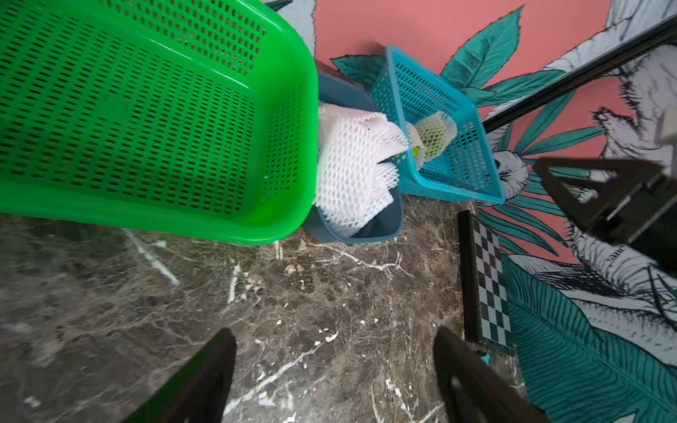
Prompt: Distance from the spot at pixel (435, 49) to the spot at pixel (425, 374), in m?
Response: Close to 0.594 metres.

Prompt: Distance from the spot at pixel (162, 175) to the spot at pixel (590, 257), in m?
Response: Close to 0.848 metres.

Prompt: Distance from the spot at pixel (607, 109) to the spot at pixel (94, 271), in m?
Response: Close to 0.962 metres.

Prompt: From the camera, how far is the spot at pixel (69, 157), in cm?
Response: I'd say 21.2 centimetres.

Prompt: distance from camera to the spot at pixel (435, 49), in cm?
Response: Looks like 51.2 centimetres.

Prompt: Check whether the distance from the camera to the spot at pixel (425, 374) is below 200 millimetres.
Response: No.

